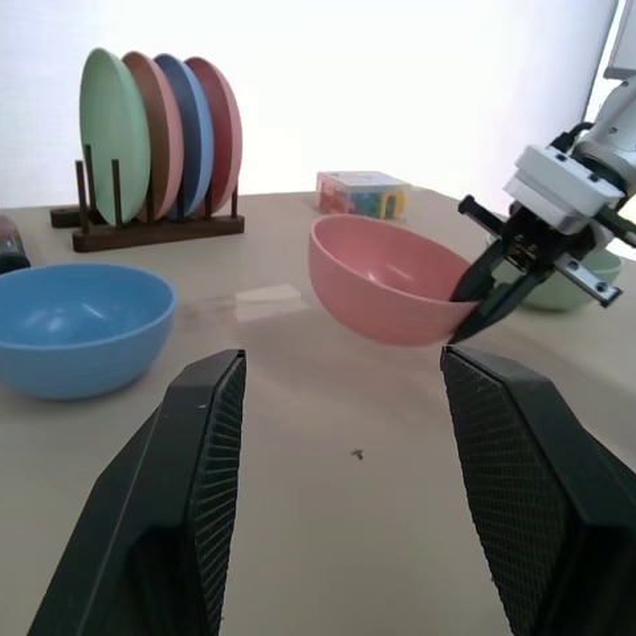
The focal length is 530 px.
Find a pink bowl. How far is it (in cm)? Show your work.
Position in the image: (402, 297)
Opposite edges: (309, 252), (465, 315)
Size in the image = √((465 − 309)² + (315 − 252)²) = 168 px
Physical size ≈ 12.1 cm
Depth = focal length × physical size / size in the image = 530 × 12.1 / 168 = 38.2 cm
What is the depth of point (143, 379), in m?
0.367
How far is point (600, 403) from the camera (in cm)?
37.9
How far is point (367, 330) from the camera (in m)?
0.388
